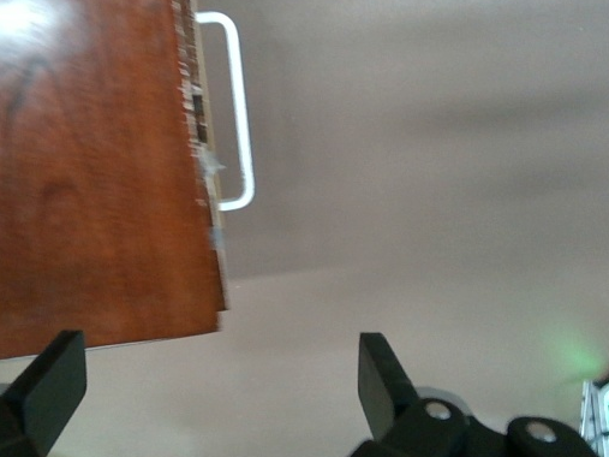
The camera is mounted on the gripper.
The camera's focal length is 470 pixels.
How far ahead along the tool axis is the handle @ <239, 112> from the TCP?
0.399 m more.
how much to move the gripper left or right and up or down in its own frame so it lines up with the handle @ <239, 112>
It's 0.004 m to the left and 0.110 m up.
